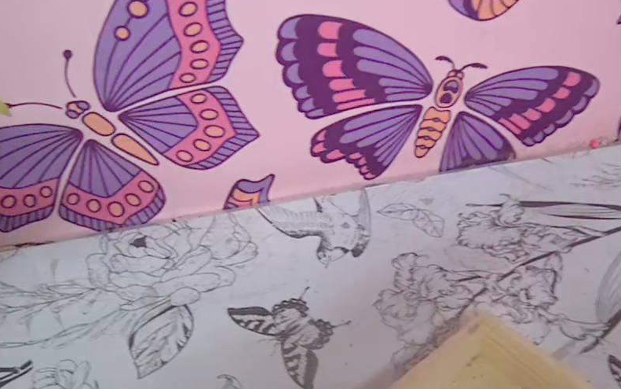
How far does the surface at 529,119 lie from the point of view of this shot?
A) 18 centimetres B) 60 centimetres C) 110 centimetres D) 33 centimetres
B

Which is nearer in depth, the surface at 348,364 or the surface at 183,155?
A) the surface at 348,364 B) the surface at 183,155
A

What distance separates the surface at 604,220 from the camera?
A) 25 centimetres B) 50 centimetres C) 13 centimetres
B

